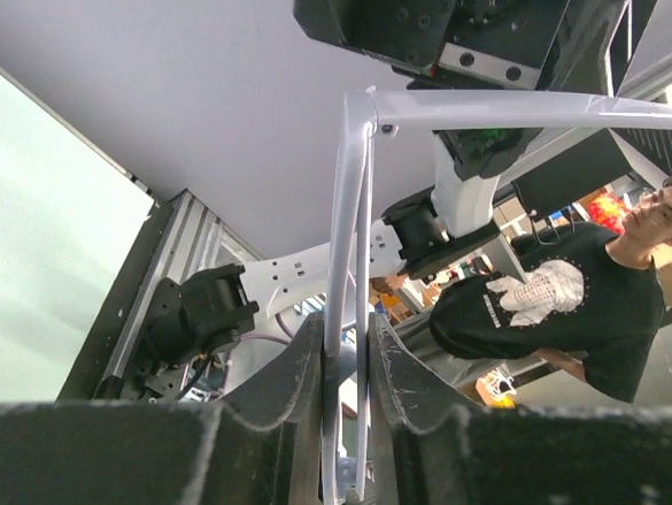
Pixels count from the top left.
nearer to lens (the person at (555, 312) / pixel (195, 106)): Pixel (195, 106).
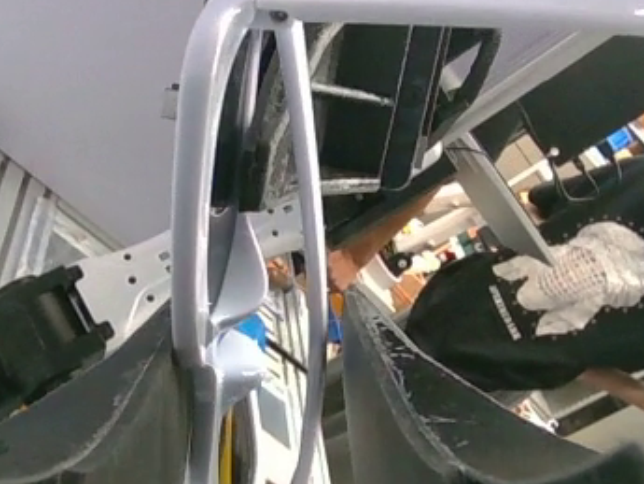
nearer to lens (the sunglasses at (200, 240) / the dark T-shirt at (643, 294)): The sunglasses.
